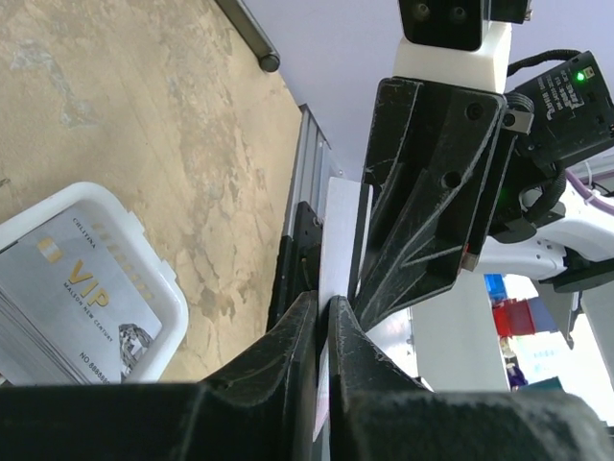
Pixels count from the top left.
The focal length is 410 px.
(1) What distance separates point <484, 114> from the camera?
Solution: 179 mm
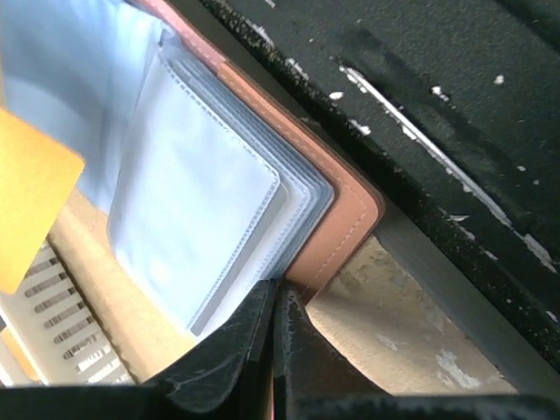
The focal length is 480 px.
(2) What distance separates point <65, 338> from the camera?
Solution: 259 mm
